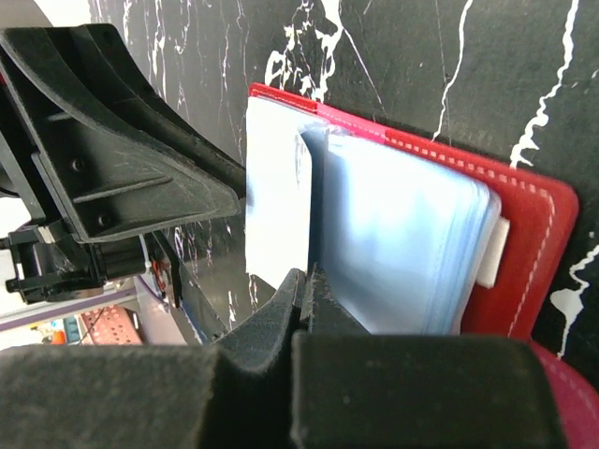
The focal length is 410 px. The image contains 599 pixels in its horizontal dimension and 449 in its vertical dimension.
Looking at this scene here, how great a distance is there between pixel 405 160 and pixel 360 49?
4.3 centimetres

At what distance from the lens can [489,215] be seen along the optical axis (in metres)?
0.097

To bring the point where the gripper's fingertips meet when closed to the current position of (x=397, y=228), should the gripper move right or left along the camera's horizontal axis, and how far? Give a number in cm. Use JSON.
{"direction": "right", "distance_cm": 2.8}

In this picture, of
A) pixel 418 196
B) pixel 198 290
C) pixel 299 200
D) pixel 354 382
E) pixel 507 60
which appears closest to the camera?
pixel 354 382

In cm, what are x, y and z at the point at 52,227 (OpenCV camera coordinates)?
(-12.0, 0.2, 20.6)

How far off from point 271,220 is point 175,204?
2.02 inches

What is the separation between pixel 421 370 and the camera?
0.103 ft

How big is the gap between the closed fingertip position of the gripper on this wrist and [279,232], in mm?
46

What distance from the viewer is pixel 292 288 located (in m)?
0.118

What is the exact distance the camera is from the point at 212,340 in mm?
357

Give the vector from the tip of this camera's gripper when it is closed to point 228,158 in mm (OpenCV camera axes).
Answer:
(-40, -54, 69)

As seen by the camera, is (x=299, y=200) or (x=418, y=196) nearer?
(x=418, y=196)

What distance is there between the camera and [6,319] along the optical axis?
0.777 metres

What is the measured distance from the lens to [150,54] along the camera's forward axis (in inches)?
14.32

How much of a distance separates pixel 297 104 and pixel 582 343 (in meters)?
0.132

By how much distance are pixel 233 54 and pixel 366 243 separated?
13.8 cm

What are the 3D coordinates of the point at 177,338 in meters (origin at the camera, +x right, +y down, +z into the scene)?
(-0.159, 0.149, 0.542)

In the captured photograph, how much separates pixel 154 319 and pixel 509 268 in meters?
0.663

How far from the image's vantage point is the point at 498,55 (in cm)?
9.3

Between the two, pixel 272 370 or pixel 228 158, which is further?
pixel 228 158

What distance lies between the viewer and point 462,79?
0.336 feet

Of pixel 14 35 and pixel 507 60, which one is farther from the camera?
pixel 14 35

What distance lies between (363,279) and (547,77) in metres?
0.084

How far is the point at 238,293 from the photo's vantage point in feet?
0.955

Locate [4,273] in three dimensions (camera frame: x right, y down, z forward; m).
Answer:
(-0.305, 0.051, 0.438)

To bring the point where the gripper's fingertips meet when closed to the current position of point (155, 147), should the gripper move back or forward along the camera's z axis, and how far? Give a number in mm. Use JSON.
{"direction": "forward", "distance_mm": 46}

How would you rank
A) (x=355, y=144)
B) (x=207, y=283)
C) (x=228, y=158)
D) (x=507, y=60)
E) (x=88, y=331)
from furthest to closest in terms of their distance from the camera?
(x=88, y=331), (x=207, y=283), (x=228, y=158), (x=355, y=144), (x=507, y=60)
